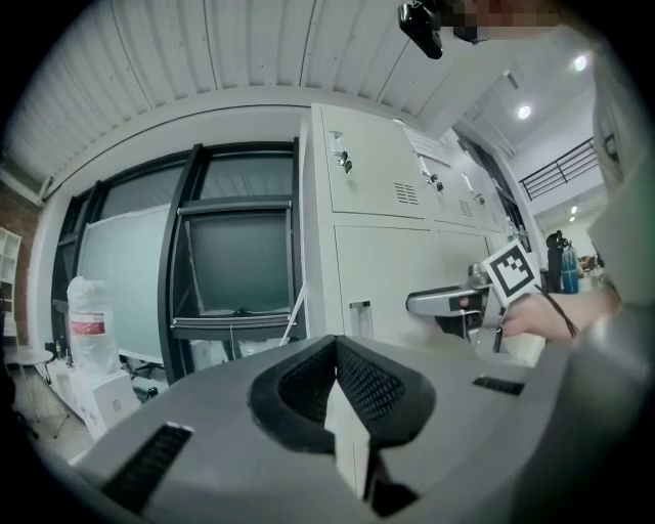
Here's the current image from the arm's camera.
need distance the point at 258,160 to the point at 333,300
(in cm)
154.6 centimeters
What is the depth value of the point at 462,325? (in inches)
8.1 inches
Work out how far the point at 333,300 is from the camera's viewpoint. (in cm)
26.9 centimeters
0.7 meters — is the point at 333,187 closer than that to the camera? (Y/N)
Y
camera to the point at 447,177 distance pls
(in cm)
44.6 centimeters
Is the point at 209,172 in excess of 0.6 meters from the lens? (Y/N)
Y
